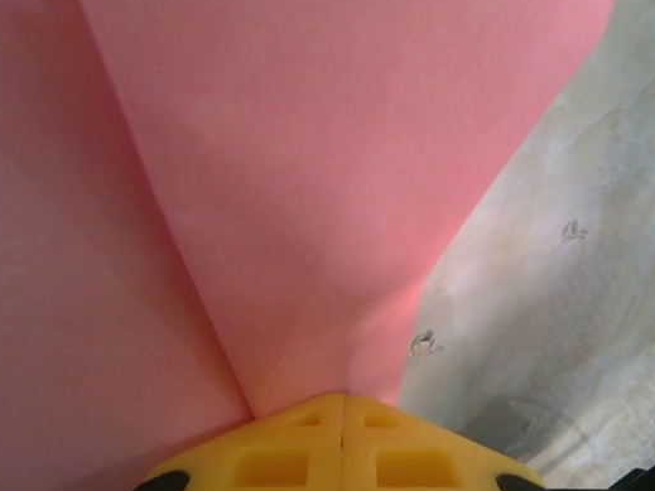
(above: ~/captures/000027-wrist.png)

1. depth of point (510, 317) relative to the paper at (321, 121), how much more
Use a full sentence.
Measured from the camera, point (510, 317) sits behind the paper at (321, 121) by 5.7 cm.
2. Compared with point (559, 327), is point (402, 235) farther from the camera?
No
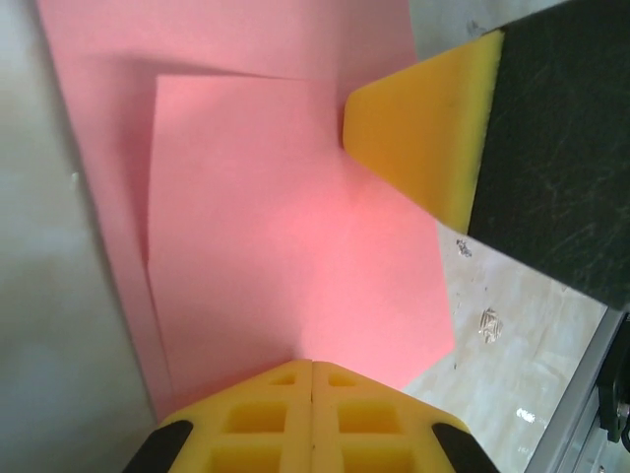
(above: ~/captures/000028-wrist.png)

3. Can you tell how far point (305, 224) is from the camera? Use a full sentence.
Along the camera's viewing axis, point (305, 224) is 9.4 cm out.
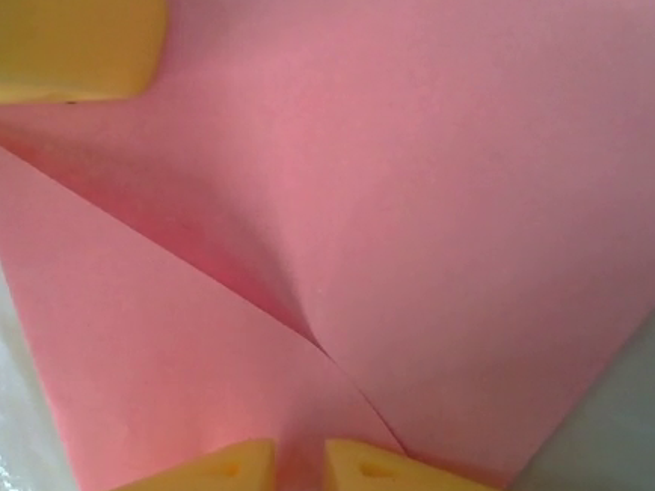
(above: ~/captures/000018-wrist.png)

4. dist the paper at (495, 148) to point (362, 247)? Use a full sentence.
Point (362, 247) lies at a distance from the paper at (495, 148) of about 2.3 cm.
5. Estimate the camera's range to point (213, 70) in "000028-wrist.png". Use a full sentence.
Point (213, 70) in "000028-wrist.png" appears at a camera distance of 7.5 cm.
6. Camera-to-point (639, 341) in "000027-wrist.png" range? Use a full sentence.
Judging by eye, point (639, 341) in "000027-wrist.png" is 20.1 cm from the camera.
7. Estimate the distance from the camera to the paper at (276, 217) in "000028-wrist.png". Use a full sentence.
The distance between the lens and the paper at (276, 217) in "000028-wrist.png" is 8.8 cm.
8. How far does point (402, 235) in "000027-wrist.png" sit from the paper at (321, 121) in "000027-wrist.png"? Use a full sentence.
The Euclidean distance from the paper at (321, 121) in "000027-wrist.png" to point (402, 235) in "000027-wrist.png" measures 2.7 cm.
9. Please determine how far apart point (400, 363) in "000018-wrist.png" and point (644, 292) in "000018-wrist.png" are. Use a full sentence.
The distance from point (400, 363) in "000018-wrist.png" to point (644, 292) in "000018-wrist.png" is 3.2 cm.
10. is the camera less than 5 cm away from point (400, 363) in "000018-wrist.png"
No
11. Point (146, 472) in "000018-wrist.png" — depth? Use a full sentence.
The distance from the camera to point (146, 472) in "000018-wrist.png" comes out to 11.3 cm.
